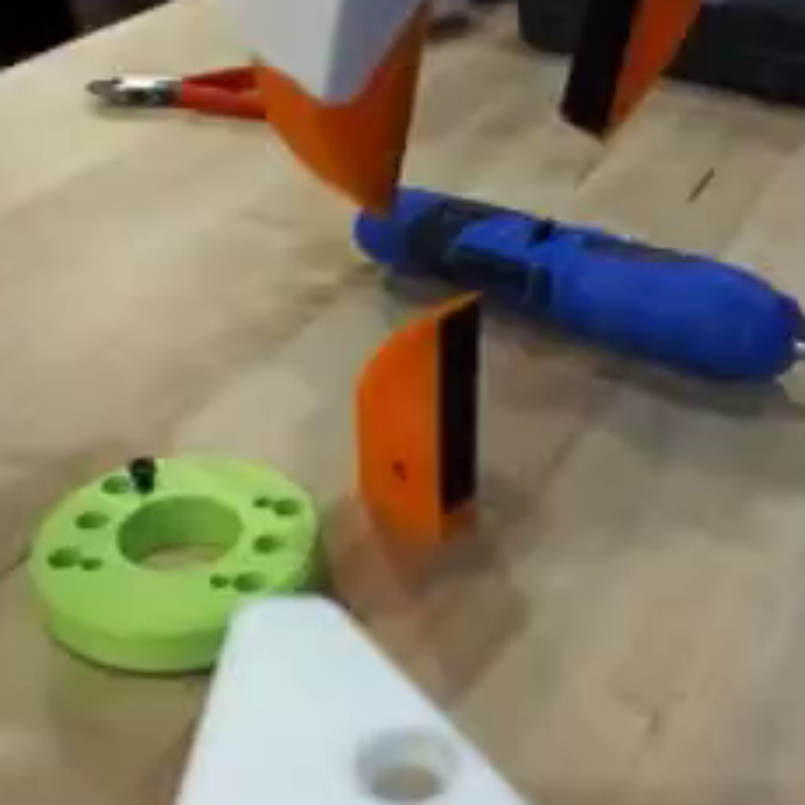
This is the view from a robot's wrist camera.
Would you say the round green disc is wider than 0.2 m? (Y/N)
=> N
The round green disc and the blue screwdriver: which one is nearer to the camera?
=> Comparing the round green disc with the blue screwdriver, the nearer to the camera is the round green disc.
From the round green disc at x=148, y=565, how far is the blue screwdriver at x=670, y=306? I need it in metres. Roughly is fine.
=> Measured point to point, the round green disc at x=148, y=565 and the blue screwdriver at x=670, y=306 are 0.22 m apart.
